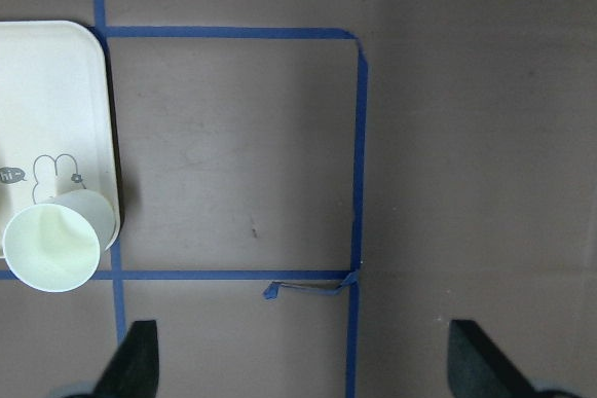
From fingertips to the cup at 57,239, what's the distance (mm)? 365
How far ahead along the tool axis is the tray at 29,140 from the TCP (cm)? 29.3
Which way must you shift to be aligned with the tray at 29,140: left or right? left
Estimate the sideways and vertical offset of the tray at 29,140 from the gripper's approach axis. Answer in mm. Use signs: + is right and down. [-242, -41]
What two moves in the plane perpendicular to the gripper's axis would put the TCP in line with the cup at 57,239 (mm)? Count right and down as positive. [-218, 52]
